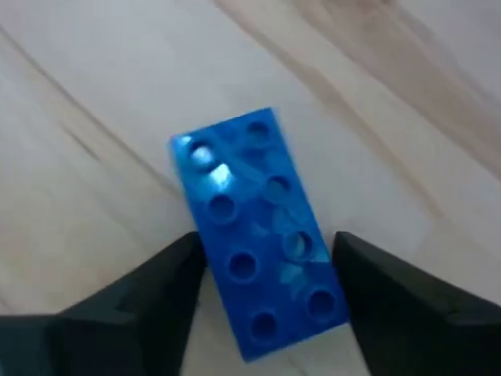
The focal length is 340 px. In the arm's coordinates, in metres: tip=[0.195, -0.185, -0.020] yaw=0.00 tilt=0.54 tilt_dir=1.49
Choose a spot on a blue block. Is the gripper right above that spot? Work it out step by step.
Blue block: pixel (256, 235)
Going straight down, the gripper lands at: (267, 248)
Offset right in the image ≈ -0.006 m
Offset up in the image ≈ 0.003 m
Image right, in the arm's axes = (cos(yaw), sin(yaw)) = (cos(0.00), sin(0.00)) = (1.000, 0.000)
Image up, in the arm's axes = (-sin(yaw), cos(yaw)) = (0.000, 1.000)
Move = offset right * image right + offset up * image up = -0.006 * (1.000, 0.000) + 0.003 * (0.000, 1.000) = (-0.006, 0.003) m
New position = tip + move = (0.195, -0.185) + (-0.006, 0.003) = (0.189, -0.182) m
Distance to move = sqrt((-0.006)^2 + 0.003^2) = 0.007 m
Lined up (within 0.02 m)? 0.007 < 0.02, so yes
